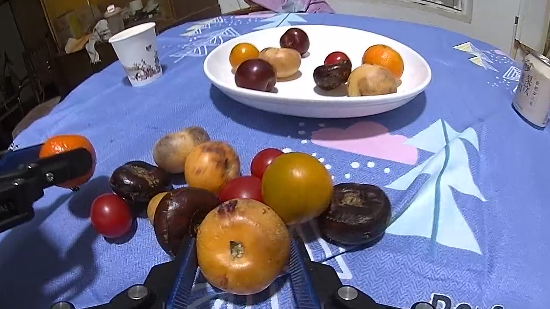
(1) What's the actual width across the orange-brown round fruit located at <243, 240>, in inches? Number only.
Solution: 1.6
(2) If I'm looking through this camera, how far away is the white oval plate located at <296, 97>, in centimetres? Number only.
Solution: 18.8
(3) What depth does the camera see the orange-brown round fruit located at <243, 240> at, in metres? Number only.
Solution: 0.109
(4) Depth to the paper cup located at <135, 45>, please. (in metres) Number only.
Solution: 0.316
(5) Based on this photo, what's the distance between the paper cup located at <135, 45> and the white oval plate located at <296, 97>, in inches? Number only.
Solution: 10.2
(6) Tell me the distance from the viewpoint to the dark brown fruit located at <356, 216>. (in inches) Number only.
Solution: 5.1
